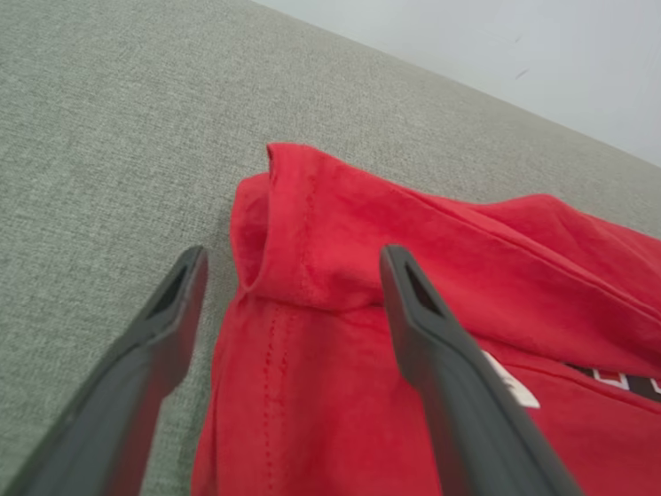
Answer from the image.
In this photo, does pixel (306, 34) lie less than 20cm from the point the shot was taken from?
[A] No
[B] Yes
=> [A]
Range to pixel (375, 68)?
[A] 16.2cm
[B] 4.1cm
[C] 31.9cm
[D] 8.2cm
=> [C]
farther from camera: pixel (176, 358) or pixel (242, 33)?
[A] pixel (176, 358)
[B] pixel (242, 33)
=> [B]
